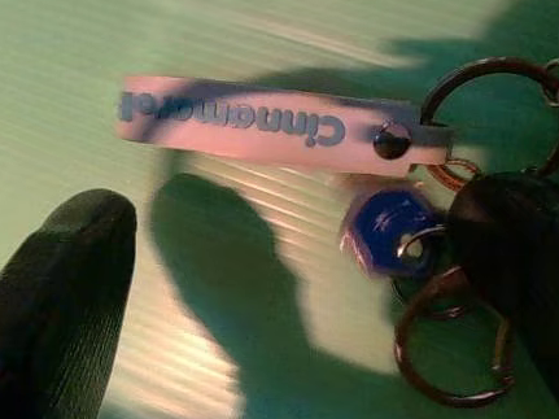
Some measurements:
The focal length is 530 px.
From the lens, the spot at (349,372) is about 105 mm away.
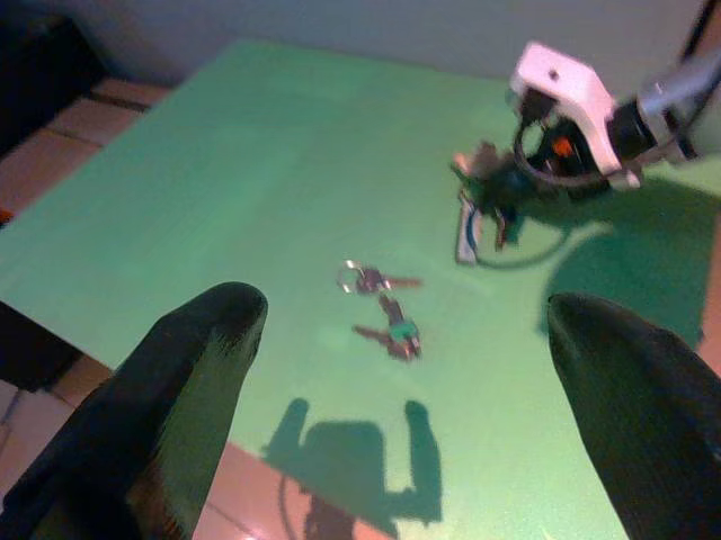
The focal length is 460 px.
From the lens, the spot at (603,465) is about 79 mm away.
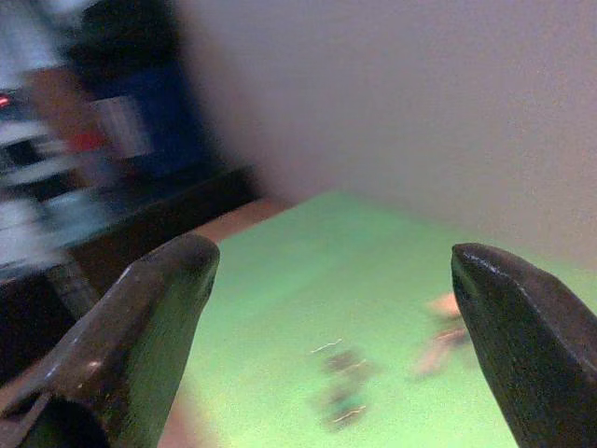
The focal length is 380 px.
From the lens, the spot at (409,361) is about 413 mm away.
